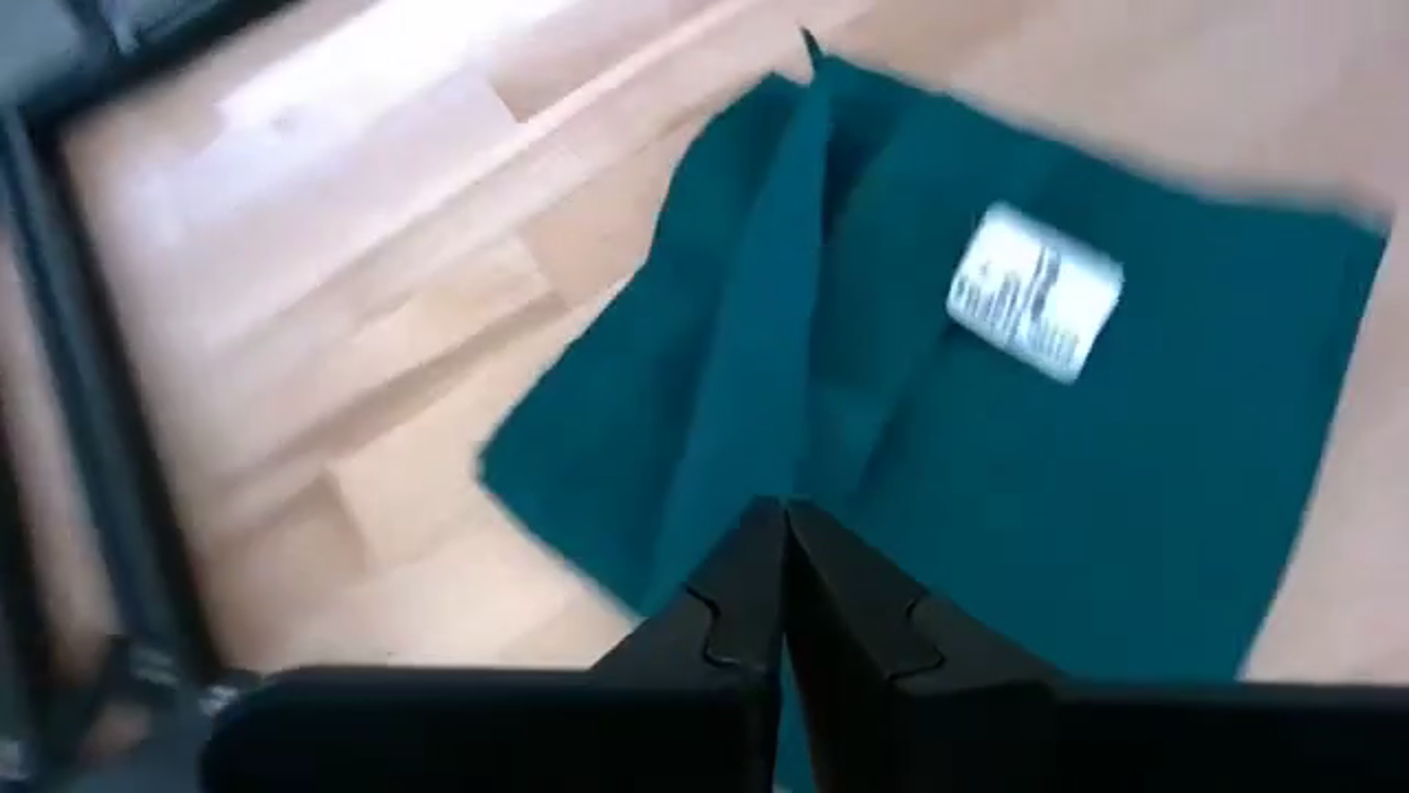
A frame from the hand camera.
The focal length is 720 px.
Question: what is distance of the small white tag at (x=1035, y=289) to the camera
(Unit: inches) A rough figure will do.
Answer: ~9 in.

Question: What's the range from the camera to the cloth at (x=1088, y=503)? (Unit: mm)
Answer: ~223 mm.

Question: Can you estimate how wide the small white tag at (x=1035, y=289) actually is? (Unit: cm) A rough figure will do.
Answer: ~5 cm.

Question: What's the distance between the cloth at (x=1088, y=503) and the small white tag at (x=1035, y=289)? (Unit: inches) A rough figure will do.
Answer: ~3 in.

